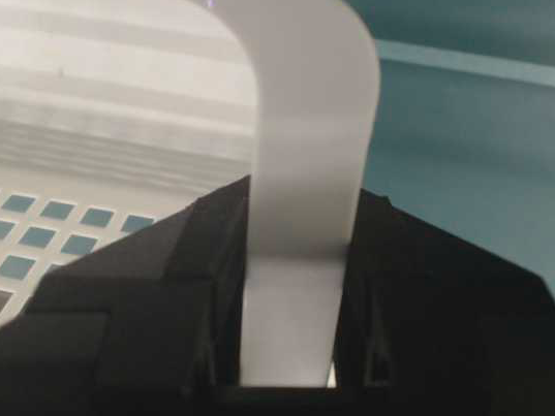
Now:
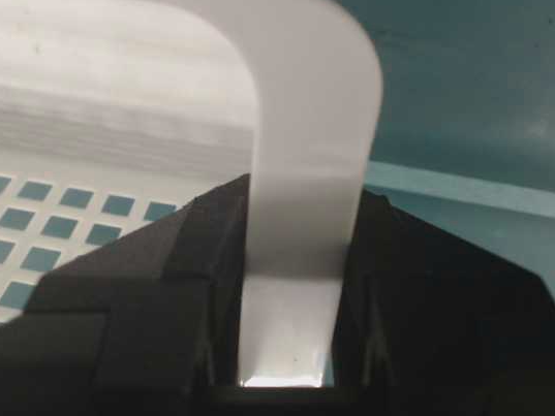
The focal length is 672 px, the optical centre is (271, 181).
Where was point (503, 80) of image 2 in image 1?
out of view
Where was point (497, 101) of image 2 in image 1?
out of view
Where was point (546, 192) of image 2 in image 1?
[508, 61]
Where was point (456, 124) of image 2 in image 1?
[445, 12]
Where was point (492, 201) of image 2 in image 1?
[471, 69]
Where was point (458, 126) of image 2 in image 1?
[446, 13]
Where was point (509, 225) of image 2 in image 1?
[483, 87]
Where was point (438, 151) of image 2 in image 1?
[433, 32]
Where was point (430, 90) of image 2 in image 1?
out of view
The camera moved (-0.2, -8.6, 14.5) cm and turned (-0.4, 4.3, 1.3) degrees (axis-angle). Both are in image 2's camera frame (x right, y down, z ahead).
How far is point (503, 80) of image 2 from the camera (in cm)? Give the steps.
Same point in image 1: out of view, so can't triangulate
Depth by eye ≈ 26.4 cm
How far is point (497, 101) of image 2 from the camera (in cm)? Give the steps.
Same point in image 1: out of view, so can't triangulate
Depth by eye ≈ 26.9 cm
